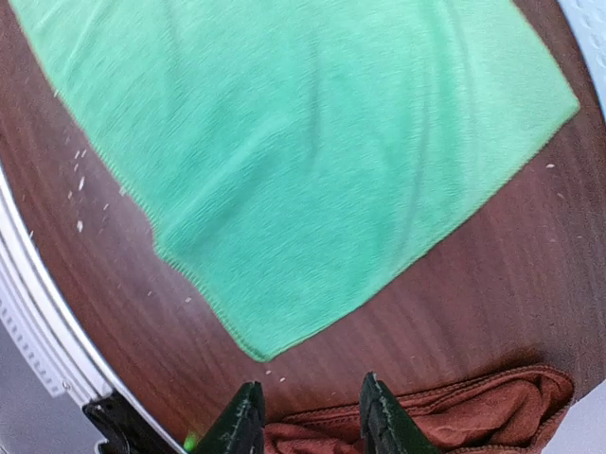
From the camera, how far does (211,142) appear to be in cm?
18.5

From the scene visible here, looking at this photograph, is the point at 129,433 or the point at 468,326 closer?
the point at 468,326

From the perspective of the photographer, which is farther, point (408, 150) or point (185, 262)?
point (185, 262)

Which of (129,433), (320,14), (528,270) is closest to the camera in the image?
(320,14)

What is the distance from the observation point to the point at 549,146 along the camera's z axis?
17.2cm

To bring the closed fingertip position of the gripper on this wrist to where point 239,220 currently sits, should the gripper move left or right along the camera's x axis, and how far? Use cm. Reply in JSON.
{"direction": "left", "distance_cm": 4.4}

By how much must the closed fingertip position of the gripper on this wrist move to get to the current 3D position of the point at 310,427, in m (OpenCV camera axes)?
(0.000, 0.102, 0.124)

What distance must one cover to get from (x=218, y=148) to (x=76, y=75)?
13.8 centimetres

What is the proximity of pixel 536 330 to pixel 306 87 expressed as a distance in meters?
0.244

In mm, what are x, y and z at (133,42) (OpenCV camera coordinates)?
(-119, -125, 172)

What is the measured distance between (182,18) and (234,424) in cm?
21.9

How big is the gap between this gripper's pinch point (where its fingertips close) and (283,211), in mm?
117

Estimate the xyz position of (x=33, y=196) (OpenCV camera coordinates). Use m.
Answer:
(-0.233, -0.025, 0.203)

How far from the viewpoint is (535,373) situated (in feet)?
0.632

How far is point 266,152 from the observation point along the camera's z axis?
18.4 centimetres

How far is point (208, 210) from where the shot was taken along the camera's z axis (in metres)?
0.194

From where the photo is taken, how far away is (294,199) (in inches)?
7.38

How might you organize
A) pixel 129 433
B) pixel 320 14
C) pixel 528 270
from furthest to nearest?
pixel 129 433
pixel 528 270
pixel 320 14

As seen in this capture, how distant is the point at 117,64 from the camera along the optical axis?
6.95 inches

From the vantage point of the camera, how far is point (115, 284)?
21.0 cm

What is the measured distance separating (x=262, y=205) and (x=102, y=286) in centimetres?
14.7

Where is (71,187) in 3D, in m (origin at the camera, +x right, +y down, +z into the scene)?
(-0.181, -0.029, 0.199)

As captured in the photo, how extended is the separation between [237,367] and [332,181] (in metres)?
0.149

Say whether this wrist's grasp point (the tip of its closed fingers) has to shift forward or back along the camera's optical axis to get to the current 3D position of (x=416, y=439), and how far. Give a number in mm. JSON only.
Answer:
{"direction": "back", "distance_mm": 34}

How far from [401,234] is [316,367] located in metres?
0.110

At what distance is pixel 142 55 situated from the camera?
174 millimetres
